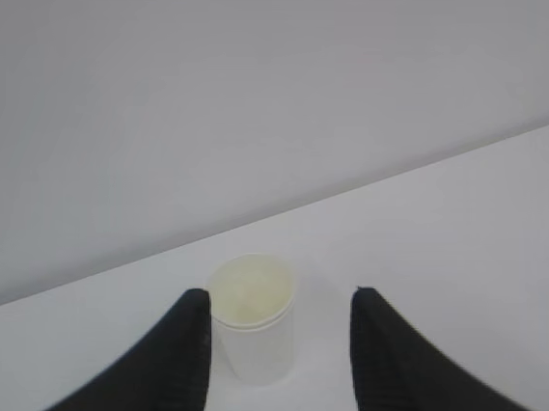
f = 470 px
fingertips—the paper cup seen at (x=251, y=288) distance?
26.6 centimeters.
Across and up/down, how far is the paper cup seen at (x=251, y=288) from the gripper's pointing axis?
Left by 2.0 centimeters, down by 13.3 centimeters.
